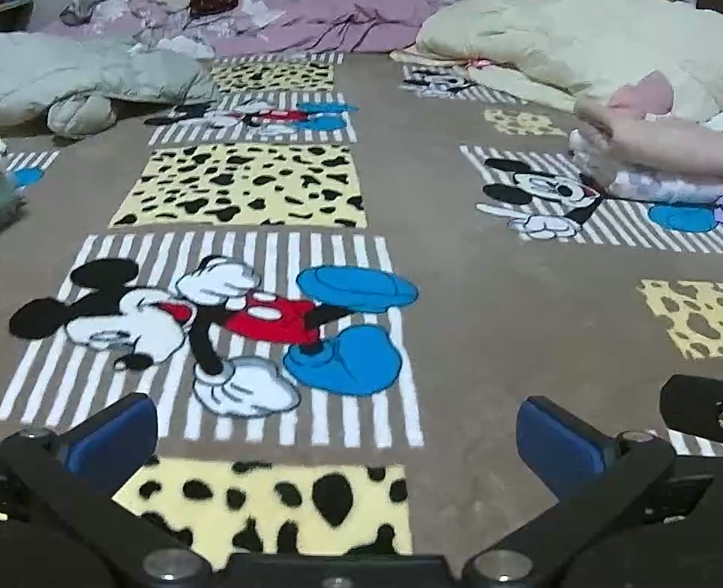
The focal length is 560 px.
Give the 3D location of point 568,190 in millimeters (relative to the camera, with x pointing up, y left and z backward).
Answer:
(145, -294, -747)

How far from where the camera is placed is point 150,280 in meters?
0.53

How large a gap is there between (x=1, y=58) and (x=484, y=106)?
95.2cm

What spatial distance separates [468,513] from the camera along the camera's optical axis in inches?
13.50

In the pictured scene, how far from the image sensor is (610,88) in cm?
98.1

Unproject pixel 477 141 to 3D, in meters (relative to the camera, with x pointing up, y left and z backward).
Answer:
(0.249, -0.192, -0.881)

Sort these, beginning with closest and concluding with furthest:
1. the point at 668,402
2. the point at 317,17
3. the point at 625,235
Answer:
the point at 668,402 < the point at 625,235 < the point at 317,17

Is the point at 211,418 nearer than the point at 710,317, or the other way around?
the point at 211,418

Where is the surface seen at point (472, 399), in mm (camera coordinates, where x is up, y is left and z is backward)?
(-82, -86, -423)

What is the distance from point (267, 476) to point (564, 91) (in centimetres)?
103.6

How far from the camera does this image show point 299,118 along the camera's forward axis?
941mm

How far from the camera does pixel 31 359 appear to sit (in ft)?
1.37

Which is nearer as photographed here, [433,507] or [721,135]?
[433,507]

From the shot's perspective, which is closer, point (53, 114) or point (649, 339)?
point (649, 339)

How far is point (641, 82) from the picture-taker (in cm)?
95.7

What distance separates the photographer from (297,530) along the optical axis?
0.33m

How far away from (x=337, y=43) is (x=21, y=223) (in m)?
1.05

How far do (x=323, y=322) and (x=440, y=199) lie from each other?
0.29m

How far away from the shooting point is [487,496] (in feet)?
1.16

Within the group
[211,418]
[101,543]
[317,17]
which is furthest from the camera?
[317,17]

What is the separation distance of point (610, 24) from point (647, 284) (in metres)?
0.79

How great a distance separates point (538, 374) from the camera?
44.7 centimetres

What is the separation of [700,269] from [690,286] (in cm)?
5.6
